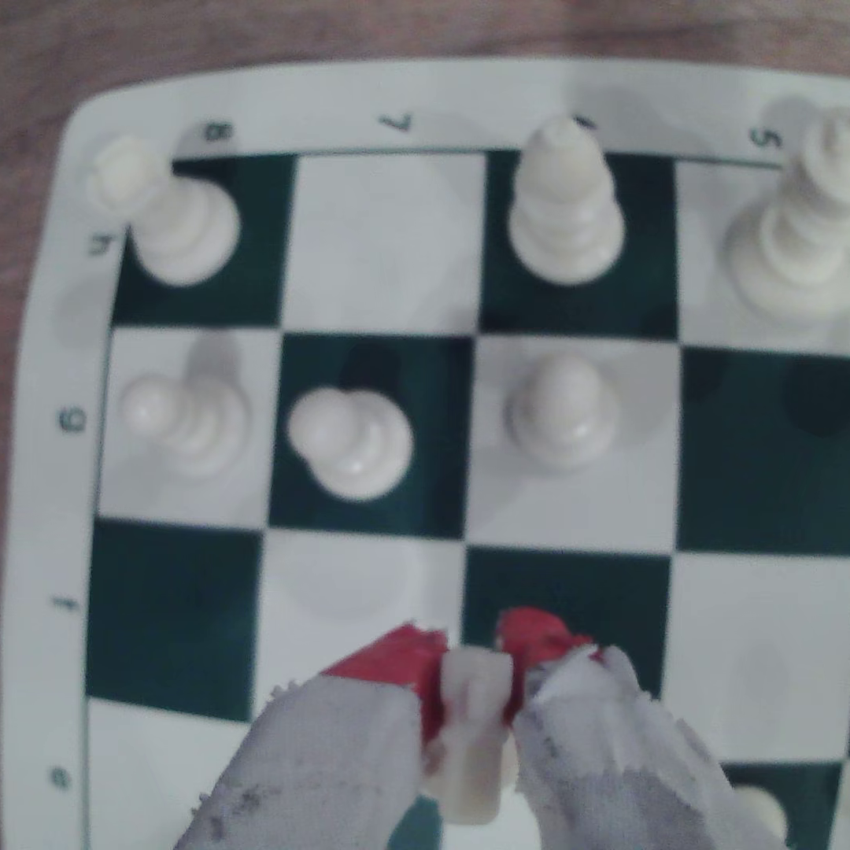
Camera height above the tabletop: 17.6 centimeters.
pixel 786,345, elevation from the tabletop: 0.0 centimeters.
